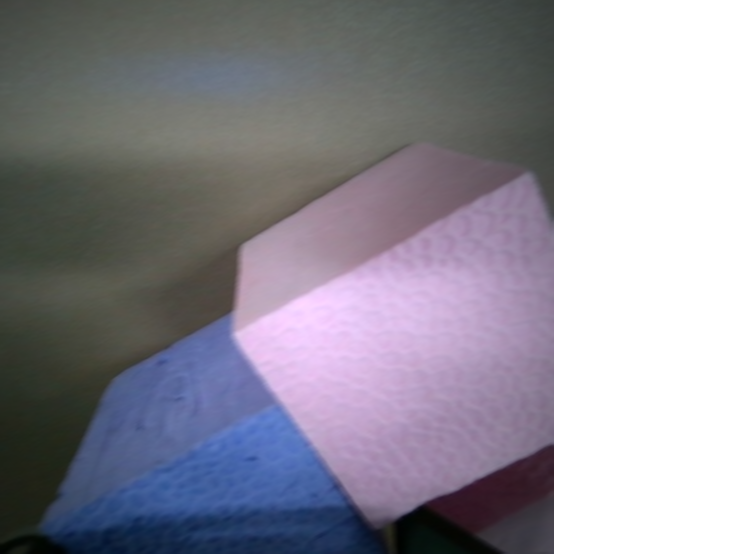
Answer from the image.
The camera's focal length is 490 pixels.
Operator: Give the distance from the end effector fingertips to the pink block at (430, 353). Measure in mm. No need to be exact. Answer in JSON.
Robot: {"estimate_mm": 91}
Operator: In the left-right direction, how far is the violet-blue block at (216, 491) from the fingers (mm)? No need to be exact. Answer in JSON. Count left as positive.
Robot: {"left_mm": 9}
